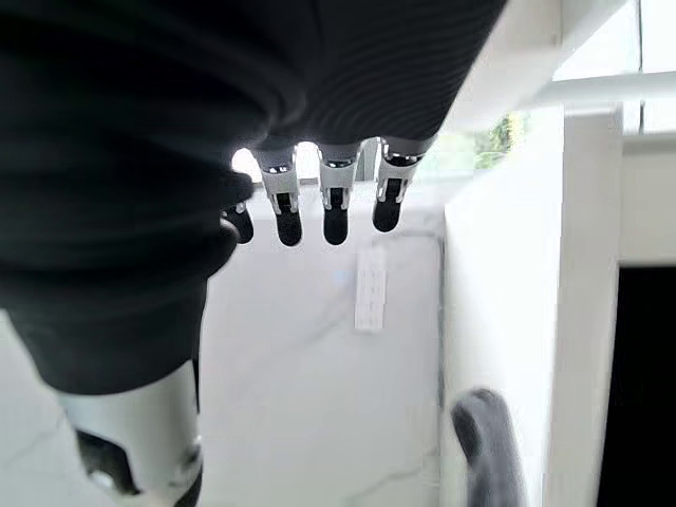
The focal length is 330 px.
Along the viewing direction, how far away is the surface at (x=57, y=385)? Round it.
It's roughly 7 cm from the lens.
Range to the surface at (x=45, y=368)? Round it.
Roughly 7 cm from the viewpoint.
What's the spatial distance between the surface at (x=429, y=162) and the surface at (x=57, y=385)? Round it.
Close to 80 cm.
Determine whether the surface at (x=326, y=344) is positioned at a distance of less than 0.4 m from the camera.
No
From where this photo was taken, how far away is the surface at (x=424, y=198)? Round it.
Looks like 72 cm.
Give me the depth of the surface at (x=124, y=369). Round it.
It's roughly 6 cm from the lens.
